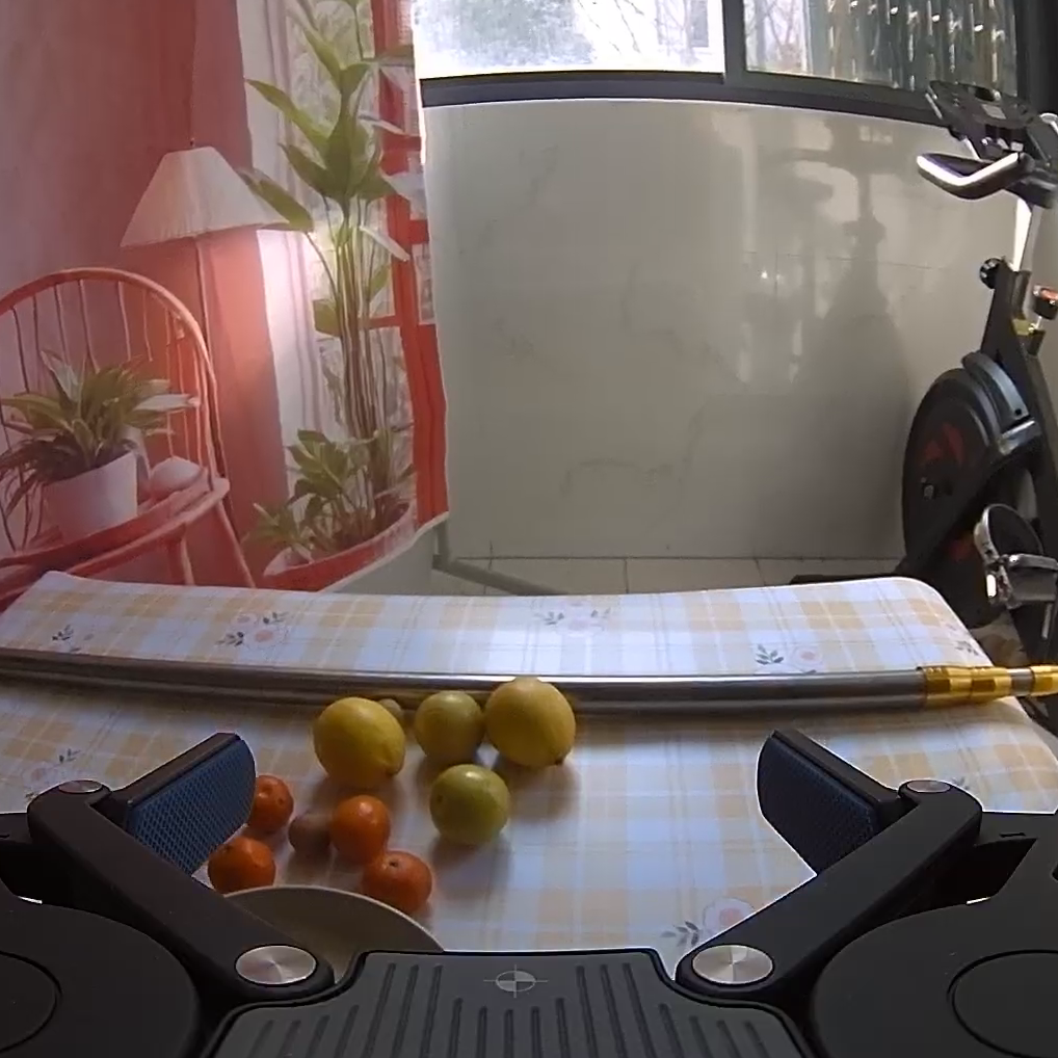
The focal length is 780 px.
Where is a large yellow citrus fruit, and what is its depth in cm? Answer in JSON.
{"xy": [360, 741], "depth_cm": 45.9}
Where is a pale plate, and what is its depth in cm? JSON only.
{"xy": [336, 924], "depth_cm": 37.1}
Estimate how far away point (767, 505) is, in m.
1.62
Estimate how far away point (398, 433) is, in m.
1.34
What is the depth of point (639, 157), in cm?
131.9
